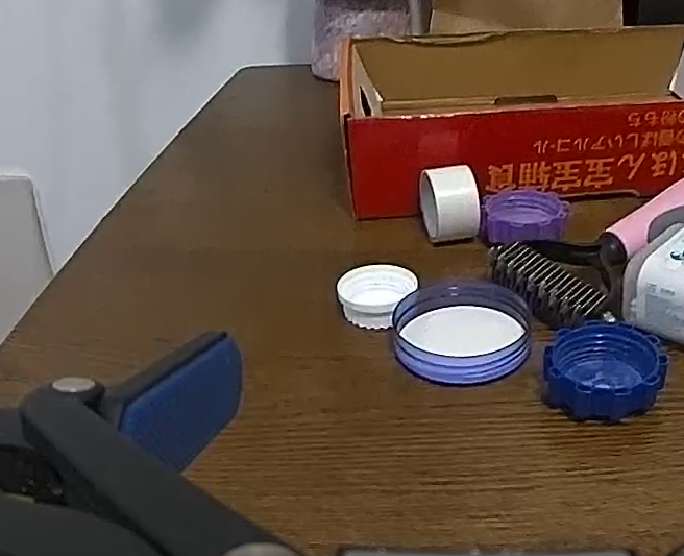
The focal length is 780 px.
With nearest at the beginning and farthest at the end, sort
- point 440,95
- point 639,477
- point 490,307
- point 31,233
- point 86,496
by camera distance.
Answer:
point 86,496 < point 639,477 < point 490,307 < point 440,95 < point 31,233

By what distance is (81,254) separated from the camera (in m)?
0.49

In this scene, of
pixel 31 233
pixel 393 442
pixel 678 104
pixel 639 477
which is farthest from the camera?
pixel 31 233

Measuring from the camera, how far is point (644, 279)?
0.35m

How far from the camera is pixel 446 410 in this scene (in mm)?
339

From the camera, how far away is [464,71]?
0.68 m

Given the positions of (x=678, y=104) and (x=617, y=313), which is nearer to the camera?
(x=617, y=313)

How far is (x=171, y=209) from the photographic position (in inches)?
21.46

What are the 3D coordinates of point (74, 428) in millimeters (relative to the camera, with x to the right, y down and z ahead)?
(-33, 19, 91)

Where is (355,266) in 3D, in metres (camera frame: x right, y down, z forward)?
(0.008, -0.007, 0.455)

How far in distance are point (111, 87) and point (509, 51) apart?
537mm

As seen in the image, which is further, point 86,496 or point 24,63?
point 24,63

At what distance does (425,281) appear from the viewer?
0.43 meters

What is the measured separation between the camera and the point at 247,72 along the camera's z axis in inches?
33.03

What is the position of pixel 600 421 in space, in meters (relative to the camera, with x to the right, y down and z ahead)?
(0.108, 0.064, 0.319)

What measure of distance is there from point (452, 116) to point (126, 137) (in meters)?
0.64

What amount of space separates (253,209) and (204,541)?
1.560 ft

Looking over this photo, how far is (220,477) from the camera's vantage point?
1.038ft

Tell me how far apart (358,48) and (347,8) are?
10.3 centimetres

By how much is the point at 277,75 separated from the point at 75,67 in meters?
0.31

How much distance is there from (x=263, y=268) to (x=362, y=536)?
21.4 cm

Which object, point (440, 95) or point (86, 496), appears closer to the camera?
point (86, 496)

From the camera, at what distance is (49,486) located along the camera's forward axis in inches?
3.81
